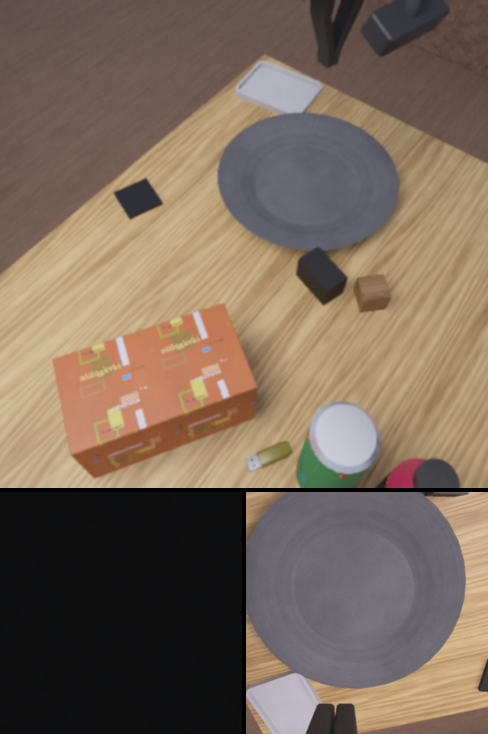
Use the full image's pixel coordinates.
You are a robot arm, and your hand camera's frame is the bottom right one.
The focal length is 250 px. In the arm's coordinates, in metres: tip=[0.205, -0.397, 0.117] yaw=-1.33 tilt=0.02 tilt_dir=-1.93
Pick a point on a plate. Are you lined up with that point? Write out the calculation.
Plate: pixel (354, 584)
Going straight down, the gripper lands at: (350, 594)
Error right in the picture ≈ 0.005 m
Error up in the picture ≈ 0.011 m
Picture right, in the arm's axes = (cos(yaw), sin(yaw)) = (cos(-1.33), sin(-1.33)) = (0.238, -0.971)
Picture up, in the arm's axes = (-sin(yaw), cos(yaw)) = (0.971, 0.238)
Move = error right * picture right + error up * picture up = 0.005 * (0.238, -0.971) + 0.011 * (0.971, 0.238) = (0.012, -0.002) m
Goal = tip + move = (0.205, -0.397) + (0.012, -0.002) = (0.217, -0.399) m
Distance to move = sqrt(0.012^2 + (-0.002)^2) = 0.012 m
Lined up (within 0.02 m)? 0.012 < 0.02, so yes
